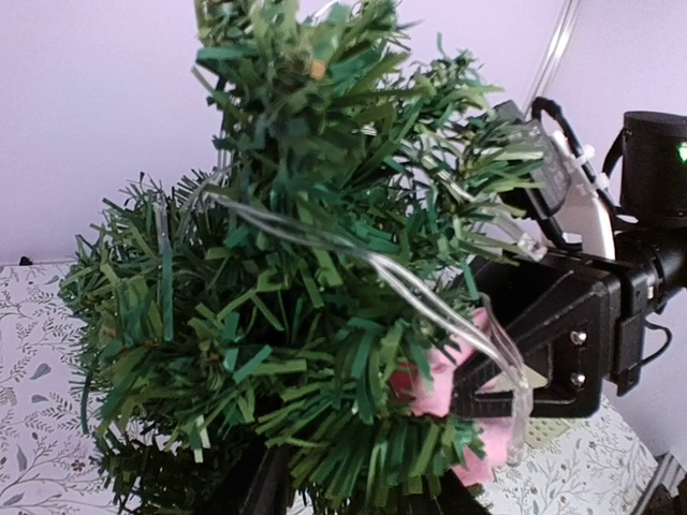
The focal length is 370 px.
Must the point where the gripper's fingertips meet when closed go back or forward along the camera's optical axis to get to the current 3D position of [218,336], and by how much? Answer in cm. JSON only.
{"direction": "back", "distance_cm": 2.5}

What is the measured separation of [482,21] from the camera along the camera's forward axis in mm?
559

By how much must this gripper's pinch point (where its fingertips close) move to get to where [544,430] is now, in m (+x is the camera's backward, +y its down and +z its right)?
(-0.321, 0.196, 0.284)

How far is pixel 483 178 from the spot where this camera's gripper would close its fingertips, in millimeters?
83

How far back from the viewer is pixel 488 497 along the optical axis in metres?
0.364

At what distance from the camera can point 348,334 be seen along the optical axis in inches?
2.81

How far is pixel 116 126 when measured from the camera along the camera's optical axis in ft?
1.389

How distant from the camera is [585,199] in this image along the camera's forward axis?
144 millimetres

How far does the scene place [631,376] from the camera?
4.92 inches

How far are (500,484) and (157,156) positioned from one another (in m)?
0.661

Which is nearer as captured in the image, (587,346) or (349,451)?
(349,451)

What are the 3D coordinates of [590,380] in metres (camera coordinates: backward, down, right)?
(-0.121, 0.053, 0.104)

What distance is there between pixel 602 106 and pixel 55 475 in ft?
3.476

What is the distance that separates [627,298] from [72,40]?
1.898ft

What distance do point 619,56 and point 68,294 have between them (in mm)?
916

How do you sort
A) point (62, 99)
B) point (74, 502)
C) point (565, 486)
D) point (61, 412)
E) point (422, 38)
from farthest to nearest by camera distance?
1. point (422, 38)
2. point (565, 486)
3. point (62, 99)
4. point (61, 412)
5. point (74, 502)

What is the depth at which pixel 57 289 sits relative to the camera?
1.409 feet

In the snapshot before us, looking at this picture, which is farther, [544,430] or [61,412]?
[544,430]

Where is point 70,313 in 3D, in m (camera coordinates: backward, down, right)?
(-0.407, 0.085, -0.374)

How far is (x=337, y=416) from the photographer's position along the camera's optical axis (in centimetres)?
7.8

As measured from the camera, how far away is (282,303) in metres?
0.076

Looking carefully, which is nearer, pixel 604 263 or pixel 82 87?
pixel 604 263

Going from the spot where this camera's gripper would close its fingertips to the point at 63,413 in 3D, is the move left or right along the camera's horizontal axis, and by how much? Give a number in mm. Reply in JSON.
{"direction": "left", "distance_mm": 310}

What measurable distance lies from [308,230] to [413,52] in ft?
1.999

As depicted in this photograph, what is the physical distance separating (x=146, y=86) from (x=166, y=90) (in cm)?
3.0

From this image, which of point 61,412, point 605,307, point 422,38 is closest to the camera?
point 605,307

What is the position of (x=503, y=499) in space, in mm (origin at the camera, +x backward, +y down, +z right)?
(-363, 316, 209)
